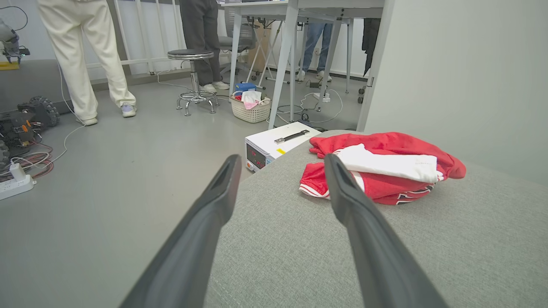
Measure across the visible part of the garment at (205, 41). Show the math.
Physical size ≈ 32.3 cm
Opposite edges: (186, 43), (219, 41)
Size in the image = √((219 - 186)² + (43 - 41)²) = 33 px
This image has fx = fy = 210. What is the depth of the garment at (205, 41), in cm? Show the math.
Depth = focal length · physical size / size in the image = 210 · 32.3 / 33 = 205.5 cm
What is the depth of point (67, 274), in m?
0.590
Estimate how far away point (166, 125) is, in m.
1.535
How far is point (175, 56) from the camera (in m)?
1.446
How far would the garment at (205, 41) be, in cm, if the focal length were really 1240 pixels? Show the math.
Depth = focal length · physical size / size in the image = 1240 · 32.3 / 33 = 1213.7 cm
